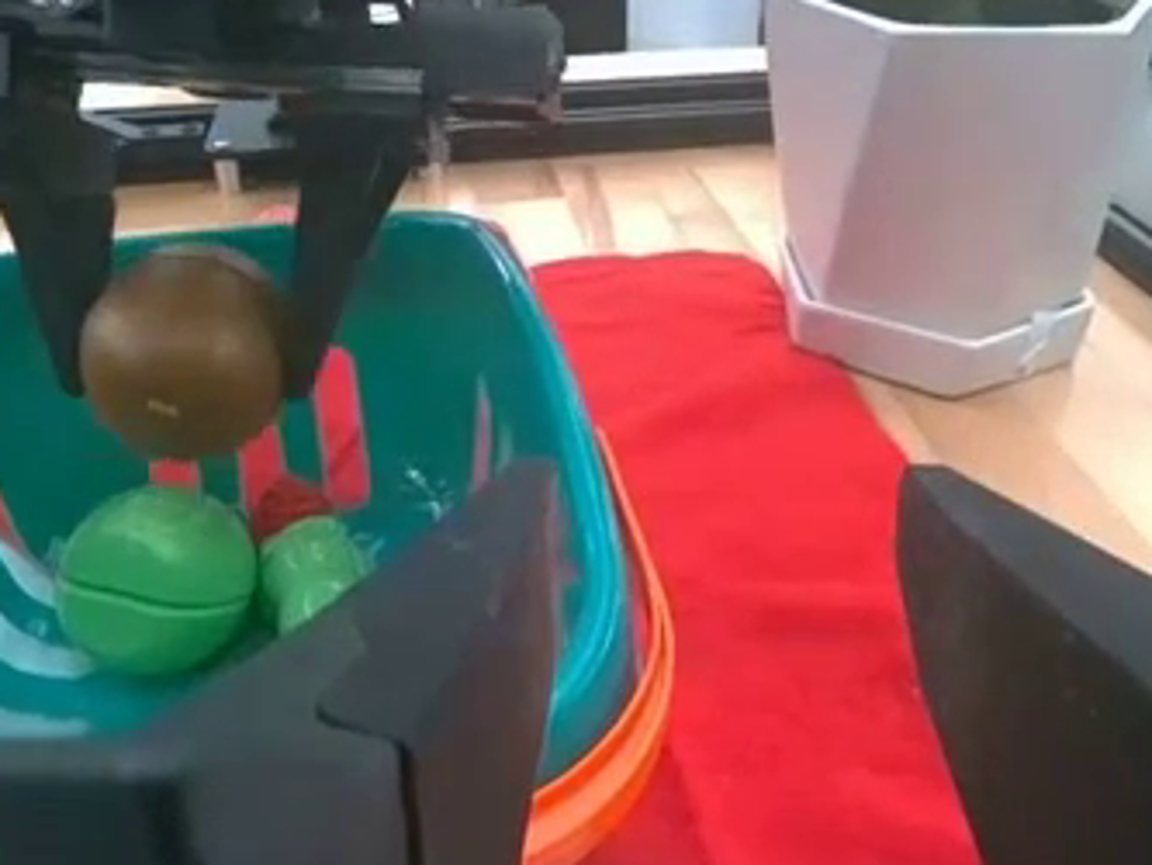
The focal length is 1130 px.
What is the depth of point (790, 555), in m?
0.351
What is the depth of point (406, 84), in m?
0.269
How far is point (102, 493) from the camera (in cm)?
34.6
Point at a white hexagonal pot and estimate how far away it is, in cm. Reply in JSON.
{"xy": [953, 129], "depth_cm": 38.0}
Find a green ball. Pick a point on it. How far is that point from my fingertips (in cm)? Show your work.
Where the fingertips would meet: at (724, 541), depth ≈ 10.9 cm
Green ball: at (160, 558), depth ≈ 28.7 cm
Ahead = object depth − fingertip depth = 28.7 − 10.9 = 17.8 cm
Right of the fingertips ≈ -12.7 cm
Down from the fingertips ≈ 3.5 cm
Straight-line distance = √(ahead² + right² + down²) = √(17.8² + (-12.7)² + 3.5²) = 22.1 cm
